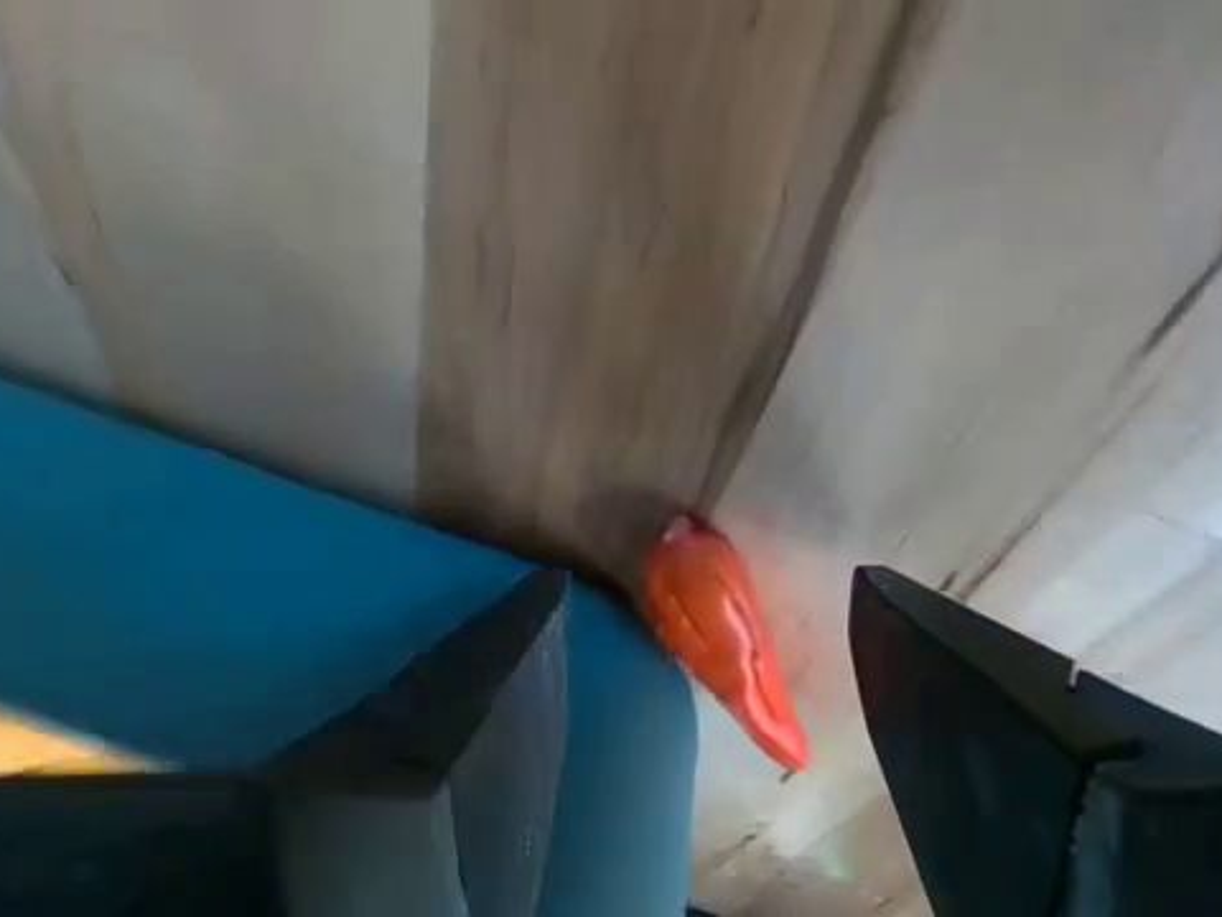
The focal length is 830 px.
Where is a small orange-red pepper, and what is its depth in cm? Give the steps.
Position in the image: (721, 635)
Edges: (681, 664), (770, 633)
Size in pixels = sqrt((770 - 681)**2 + (664 - 633)**2) = 94 px
Actual size ~ 1.4 cm
Distance = focal length * actual size / size in pixels = 830 * 1.4 / 94 = 12.4 cm
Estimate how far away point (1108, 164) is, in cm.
7.0
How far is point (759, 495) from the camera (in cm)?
11.1
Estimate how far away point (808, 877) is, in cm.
20.7
